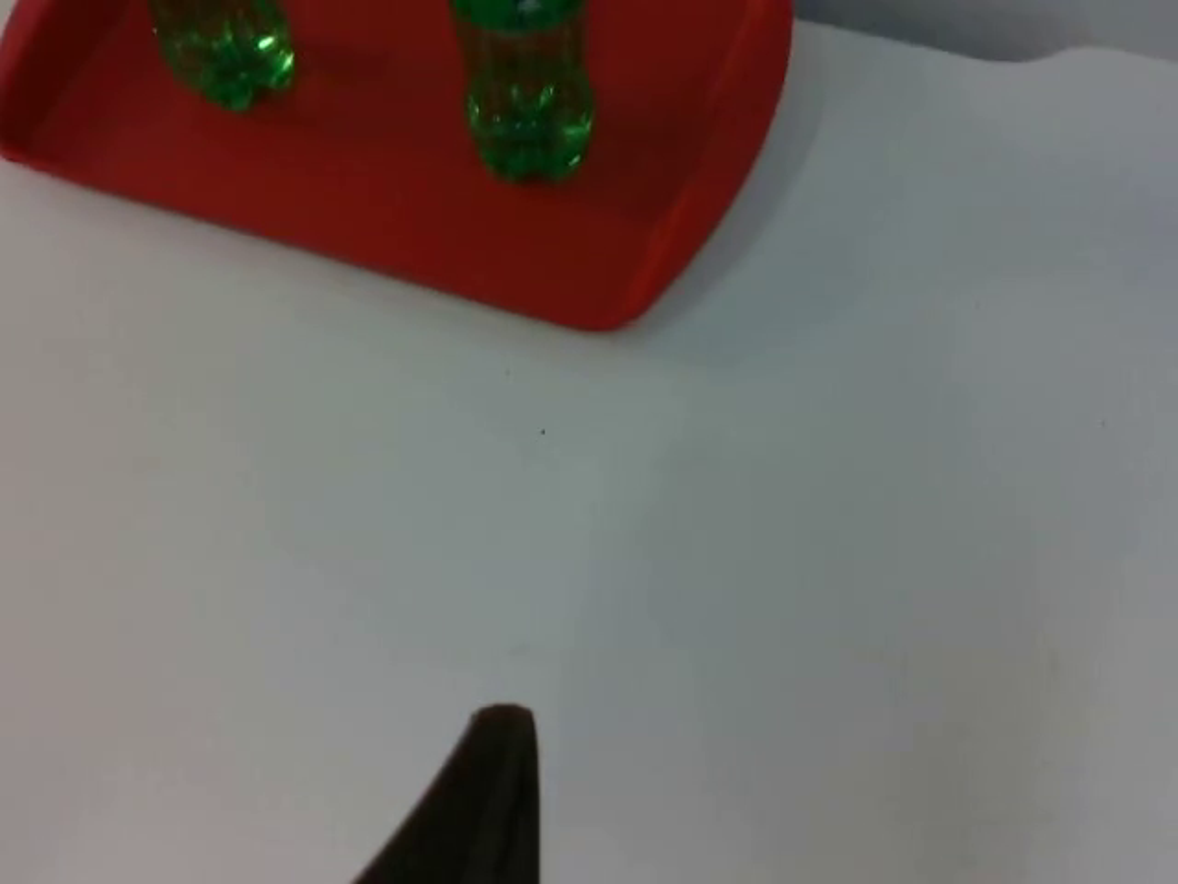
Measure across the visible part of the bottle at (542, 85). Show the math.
True size ≈ 5.6 cm
Opposite edges: (466, 94), (587, 80)
Size in pixels = √((587 − 466)² + (94 − 80)²) = 122 px
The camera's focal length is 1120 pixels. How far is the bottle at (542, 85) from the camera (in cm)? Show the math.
Distance = focal length × true size ÷ size in pixels = 1120 × 5.6 ÷ 122 = 51.4 cm
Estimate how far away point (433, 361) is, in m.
0.507
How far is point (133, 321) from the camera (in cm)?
52.1
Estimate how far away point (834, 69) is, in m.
0.583
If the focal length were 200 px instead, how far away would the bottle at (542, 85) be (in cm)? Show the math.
Distance = focal length × true size ÷ size in pixels = 200 × 5.6 ÷ 122 = 9.2 cm
